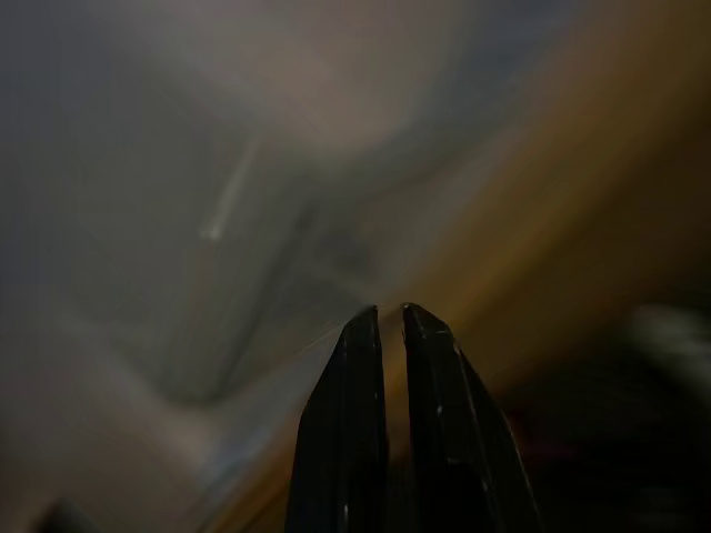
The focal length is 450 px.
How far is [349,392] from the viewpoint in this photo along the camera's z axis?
0.076 metres

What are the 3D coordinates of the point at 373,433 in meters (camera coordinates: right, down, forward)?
(0.002, 0.025, 0.069)

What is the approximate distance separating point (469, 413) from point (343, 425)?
0.066 feet

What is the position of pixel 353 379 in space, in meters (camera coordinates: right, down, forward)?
(-0.001, 0.019, 0.079)

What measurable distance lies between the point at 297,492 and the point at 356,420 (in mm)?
15

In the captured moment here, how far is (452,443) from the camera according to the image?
0.067 metres

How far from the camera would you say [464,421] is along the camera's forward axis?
0.070 m

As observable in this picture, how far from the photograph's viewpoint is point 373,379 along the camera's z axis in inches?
3.07

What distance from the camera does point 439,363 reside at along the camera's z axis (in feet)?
0.260

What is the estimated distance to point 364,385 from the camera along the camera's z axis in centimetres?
7.7

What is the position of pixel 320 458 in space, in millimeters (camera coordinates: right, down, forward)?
(-6, 30, 70)

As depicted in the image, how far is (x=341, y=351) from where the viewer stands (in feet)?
0.287

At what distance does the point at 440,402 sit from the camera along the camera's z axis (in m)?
0.072

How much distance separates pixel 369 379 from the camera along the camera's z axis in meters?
0.078
